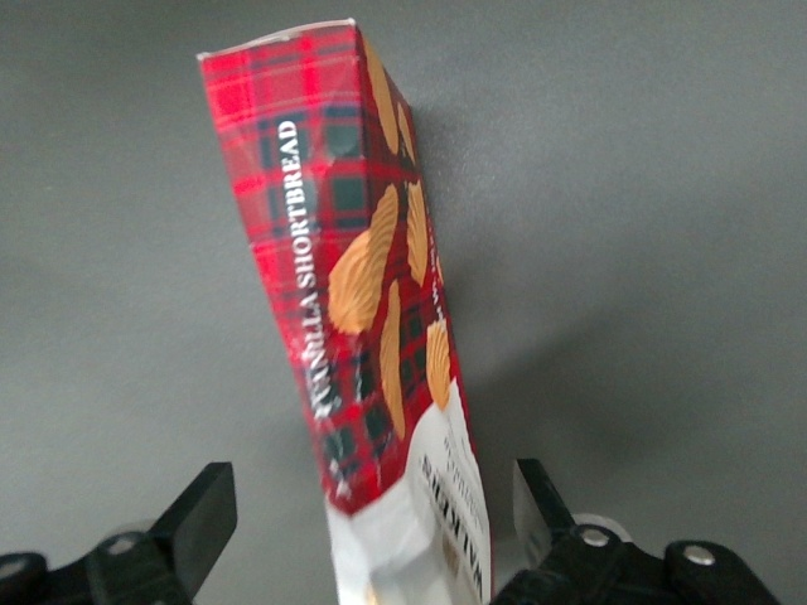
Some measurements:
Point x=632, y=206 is 0.0 centimetres above the table.
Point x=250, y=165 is 10.2 centimetres above the table.
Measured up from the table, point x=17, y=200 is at 0.0 centimetres.
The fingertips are 7.5 centimetres off the table.
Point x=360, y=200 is 9.8 centimetres above the table.
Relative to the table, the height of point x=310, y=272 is 10.3 centimetres.
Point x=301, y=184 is 10.2 centimetres above the table.
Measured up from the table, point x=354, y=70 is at 10.1 centimetres.
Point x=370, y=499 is 10.5 centimetres above the table.
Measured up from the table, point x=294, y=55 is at 10.3 centimetres.
